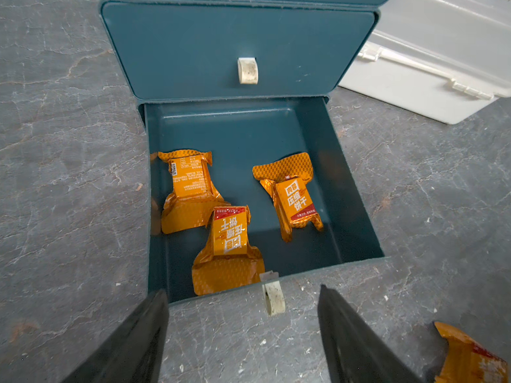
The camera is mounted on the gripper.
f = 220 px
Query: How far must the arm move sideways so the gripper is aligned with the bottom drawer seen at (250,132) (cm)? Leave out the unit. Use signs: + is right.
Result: +1.4
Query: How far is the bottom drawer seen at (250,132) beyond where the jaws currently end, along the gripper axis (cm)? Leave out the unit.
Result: 21.4
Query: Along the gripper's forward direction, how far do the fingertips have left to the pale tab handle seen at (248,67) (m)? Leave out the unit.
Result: 0.117
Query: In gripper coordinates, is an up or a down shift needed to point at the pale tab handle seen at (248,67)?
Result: up
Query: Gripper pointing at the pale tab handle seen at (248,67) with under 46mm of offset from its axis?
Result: No
